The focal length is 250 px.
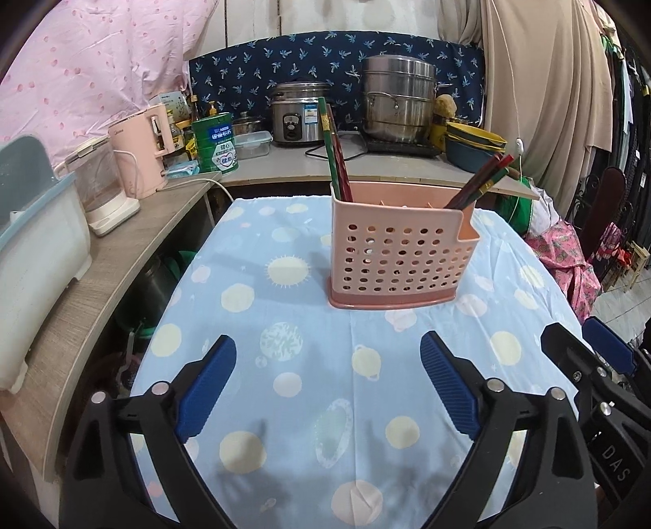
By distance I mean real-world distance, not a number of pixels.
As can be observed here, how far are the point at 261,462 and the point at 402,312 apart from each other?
24.2 centimetres

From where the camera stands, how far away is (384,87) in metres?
0.658

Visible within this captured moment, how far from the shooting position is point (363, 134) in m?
0.849

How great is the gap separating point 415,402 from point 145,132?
0.796 metres

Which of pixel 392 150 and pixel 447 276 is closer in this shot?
pixel 447 276

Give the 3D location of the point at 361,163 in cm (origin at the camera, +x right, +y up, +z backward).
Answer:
(10.9, 30.7, -71.7)

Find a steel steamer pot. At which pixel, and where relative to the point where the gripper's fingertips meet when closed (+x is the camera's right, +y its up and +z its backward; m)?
[399,103], offset (0.240, 0.559, -0.545)

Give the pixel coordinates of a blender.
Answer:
(104, 187)

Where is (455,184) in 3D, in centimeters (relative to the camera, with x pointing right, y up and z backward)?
(37.7, 23.2, -63.7)

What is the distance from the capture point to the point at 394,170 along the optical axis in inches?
26.60

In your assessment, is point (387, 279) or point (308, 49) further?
point (308, 49)

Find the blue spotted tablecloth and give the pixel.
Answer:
(309,366)

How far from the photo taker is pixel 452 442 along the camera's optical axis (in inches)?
7.04

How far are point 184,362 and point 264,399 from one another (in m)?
0.110

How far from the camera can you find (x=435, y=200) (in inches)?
11.46

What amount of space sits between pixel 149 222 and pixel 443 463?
0.623 meters

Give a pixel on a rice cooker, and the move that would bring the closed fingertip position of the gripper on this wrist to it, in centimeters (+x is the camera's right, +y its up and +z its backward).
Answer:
[301, 116], offset (-8.8, 56.5, -65.5)

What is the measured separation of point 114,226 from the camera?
41.8 cm

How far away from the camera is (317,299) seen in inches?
12.93

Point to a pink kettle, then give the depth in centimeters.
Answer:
(143, 148), 48.0 centimeters

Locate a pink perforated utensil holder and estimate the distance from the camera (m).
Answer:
[401, 260], 0.270 m

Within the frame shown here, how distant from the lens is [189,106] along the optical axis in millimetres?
955

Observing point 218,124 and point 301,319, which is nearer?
point 301,319
